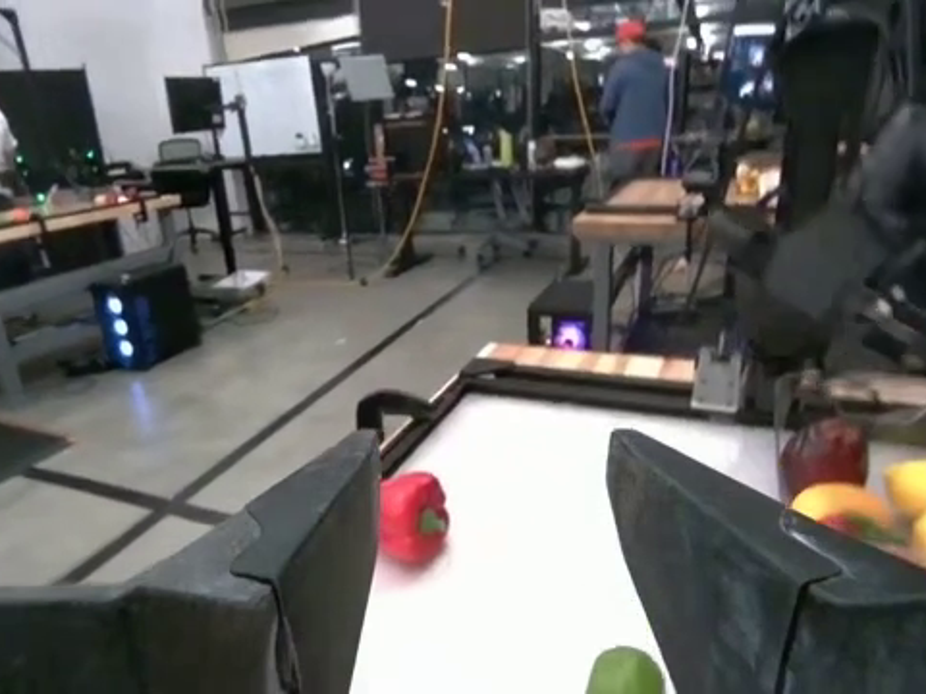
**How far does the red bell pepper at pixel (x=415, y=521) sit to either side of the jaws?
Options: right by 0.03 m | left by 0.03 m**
left by 0.03 m

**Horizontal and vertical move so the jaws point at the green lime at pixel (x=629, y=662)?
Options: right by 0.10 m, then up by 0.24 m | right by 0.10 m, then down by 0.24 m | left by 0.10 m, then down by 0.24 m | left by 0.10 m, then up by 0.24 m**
right by 0.10 m, then down by 0.24 m

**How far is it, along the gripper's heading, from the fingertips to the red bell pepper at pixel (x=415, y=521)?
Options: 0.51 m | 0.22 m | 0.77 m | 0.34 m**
0.34 m

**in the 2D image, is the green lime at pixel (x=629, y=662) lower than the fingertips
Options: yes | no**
yes

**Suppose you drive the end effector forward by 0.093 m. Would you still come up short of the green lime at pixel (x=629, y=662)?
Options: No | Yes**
Yes

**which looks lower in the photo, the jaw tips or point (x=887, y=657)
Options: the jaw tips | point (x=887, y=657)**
point (x=887, y=657)

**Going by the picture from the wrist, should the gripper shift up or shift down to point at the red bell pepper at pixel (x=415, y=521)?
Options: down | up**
down

